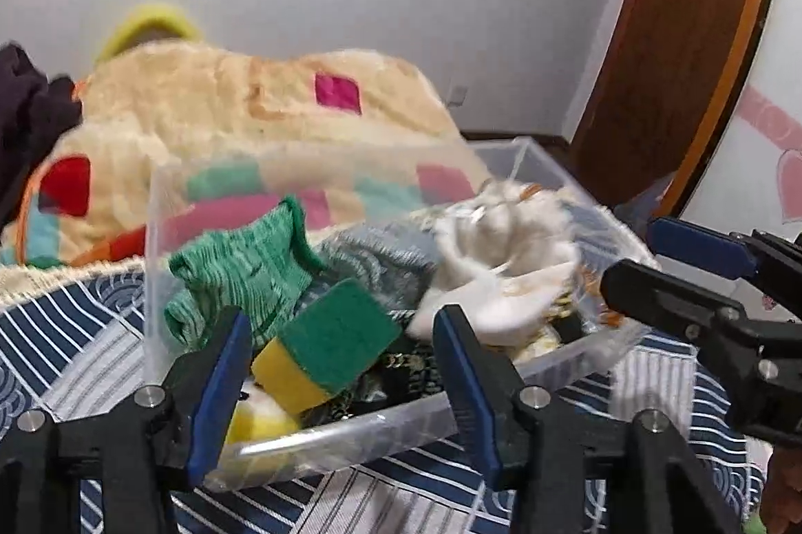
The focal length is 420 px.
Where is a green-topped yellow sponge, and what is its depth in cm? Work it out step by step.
Position in the image: (341, 334)
Edges: (293, 318), (354, 380)
Span in the image = sqrt((354 - 293)^2 + (380 - 318)^2) = 87 px
Real span: about 3.3 cm
Distance from the camera = focal length * real span / span in the image = 420 * 3.3 / 87 = 15.9 cm
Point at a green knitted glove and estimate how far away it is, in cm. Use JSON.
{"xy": [261, 265], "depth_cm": 20.7}
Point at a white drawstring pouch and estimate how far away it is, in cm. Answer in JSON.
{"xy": [509, 252], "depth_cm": 17.2}
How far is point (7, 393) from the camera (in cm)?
16.6
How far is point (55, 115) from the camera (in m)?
0.495
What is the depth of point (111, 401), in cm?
18.0
